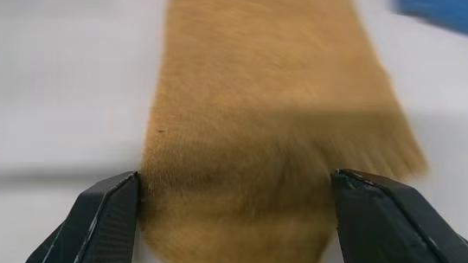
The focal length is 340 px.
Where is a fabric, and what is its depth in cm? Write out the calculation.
Location: (274, 98)
Opposite edges: (155, 95), (414, 139)
Apparent size = sqrt((414 - 155)**2 + (139 - 95)**2) = 263 px
Physical size ~ 8.6 cm
Depth = focal length * physical size / apparent size = 340 * 8.6 / 263 = 11.1 cm
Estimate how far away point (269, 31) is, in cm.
11.7
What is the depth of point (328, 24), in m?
0.124
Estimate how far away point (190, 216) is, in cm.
9.4
